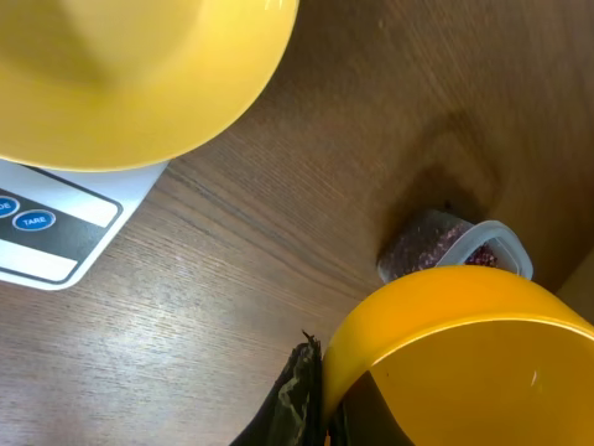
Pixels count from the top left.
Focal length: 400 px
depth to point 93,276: 239 mm
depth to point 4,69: 133 mm
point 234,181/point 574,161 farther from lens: point 574,161
